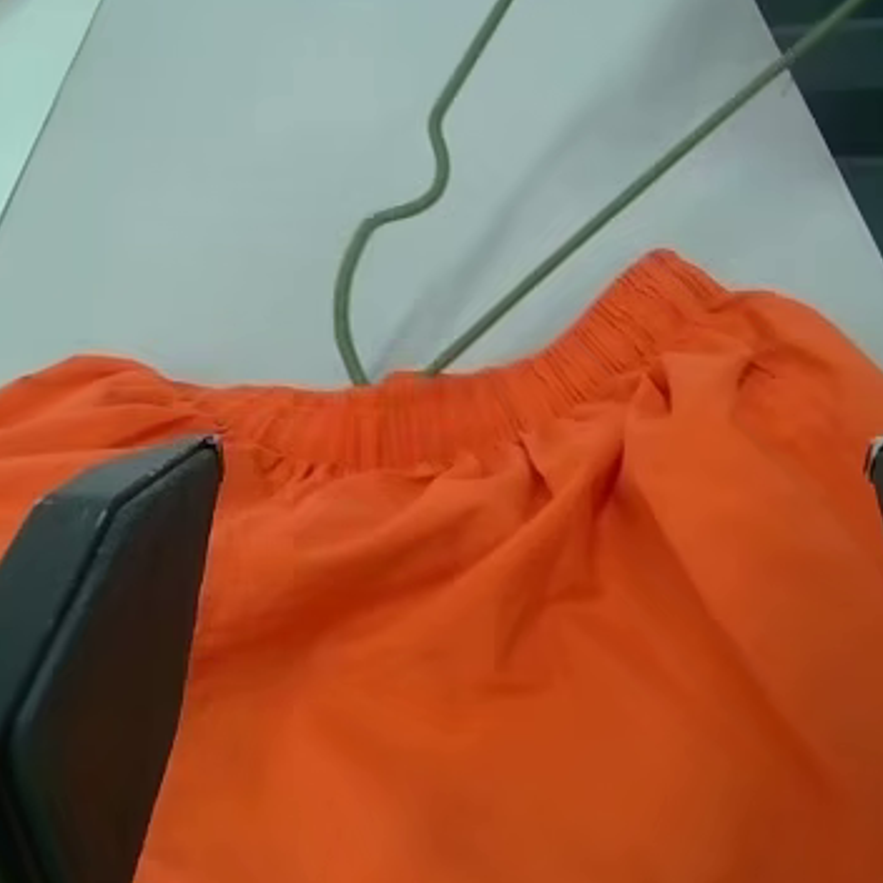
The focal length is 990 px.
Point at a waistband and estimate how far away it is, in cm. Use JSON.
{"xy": [412, 420], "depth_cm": 29.3}
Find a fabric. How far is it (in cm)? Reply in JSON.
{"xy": [558, 683], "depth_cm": 23.5}
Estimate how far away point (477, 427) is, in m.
0.29
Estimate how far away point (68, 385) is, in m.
0.33
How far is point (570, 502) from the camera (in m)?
0.25
